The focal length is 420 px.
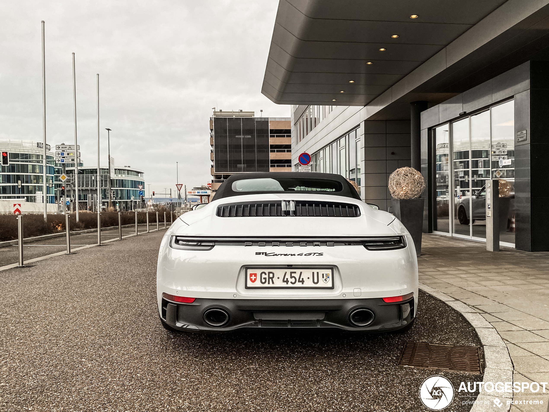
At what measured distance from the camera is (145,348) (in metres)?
3.06

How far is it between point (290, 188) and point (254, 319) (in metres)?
1.73

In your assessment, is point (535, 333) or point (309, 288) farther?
point (535, 333)

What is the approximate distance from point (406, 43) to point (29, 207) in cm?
4166

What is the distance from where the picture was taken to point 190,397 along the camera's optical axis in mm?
2271

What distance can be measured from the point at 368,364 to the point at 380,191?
17125mm

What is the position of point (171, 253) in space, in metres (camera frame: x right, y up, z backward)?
(-0.66, -0.30, -2.69)

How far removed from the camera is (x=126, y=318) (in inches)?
153

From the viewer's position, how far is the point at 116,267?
720cm

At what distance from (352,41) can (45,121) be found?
21409 mm

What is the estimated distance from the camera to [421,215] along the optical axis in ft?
26.5

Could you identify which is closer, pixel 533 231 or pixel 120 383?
pixel 120 383

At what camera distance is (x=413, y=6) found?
26.9 ft

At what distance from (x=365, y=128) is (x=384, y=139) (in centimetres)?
98

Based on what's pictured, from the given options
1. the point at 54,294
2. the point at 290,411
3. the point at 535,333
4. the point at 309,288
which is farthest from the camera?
the point at 54,294

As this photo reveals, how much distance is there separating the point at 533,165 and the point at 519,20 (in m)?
2.94

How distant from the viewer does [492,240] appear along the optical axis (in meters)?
8.93

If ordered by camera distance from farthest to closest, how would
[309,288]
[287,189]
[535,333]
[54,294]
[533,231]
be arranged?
[533,231]
[54,294]
[287,189]
[535,333]
[309,288]

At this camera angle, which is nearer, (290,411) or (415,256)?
(290,411)

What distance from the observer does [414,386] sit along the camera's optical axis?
2414 millimetres

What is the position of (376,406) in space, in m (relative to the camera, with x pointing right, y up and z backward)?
(0.53, -1.03, -2.17)

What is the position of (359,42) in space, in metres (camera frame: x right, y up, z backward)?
(2.06, 3.94, -10.22)

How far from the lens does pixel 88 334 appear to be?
135 inches
